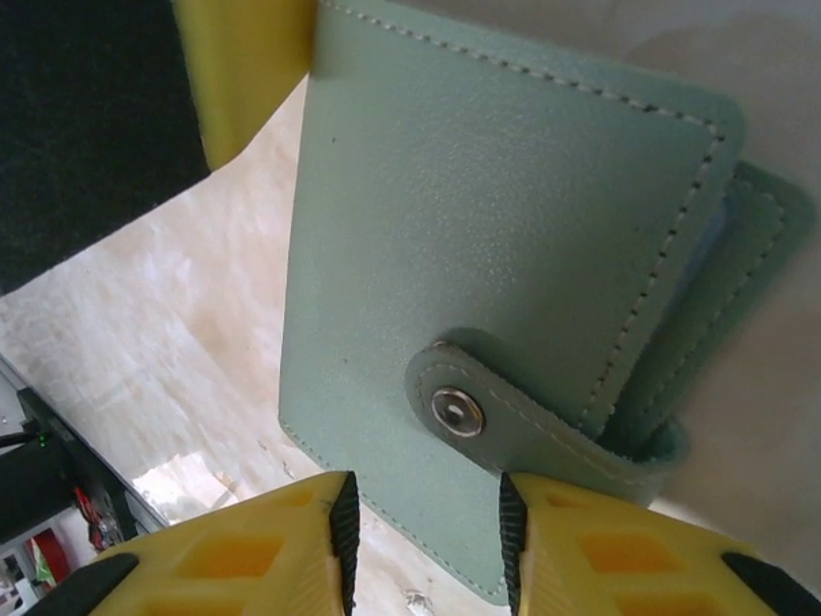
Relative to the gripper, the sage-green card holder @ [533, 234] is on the right.
